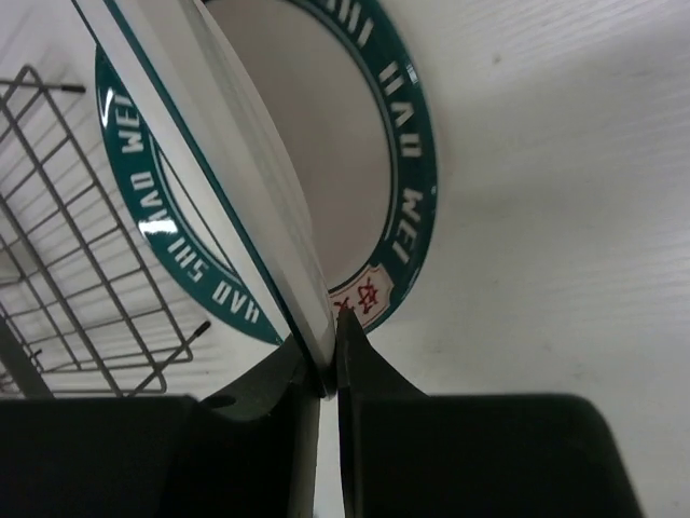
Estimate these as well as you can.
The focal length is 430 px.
[request] Q: distance between the surface at (327, 262) and the green-rimmed plate at (414, 151)?
[reply] The distance is about 3.0in.
[request] Out of the surface at (326, 193) and the green-rimmed plate at (414, 151), which one is the farther away?
[reply] The surface at (326, 193) is farther.
[request] I'm checking: the surface at (327, 262) further than 20in from the camera? (Y/N)
[reply] N
[request] i need the depth for the surface at (243, 308)
[reply] Its depth is about 10.0in.
[request] What's the length of the vector from the surface at (53, 94) to the surface at (119, 248)?
[reply] About 4.5in.
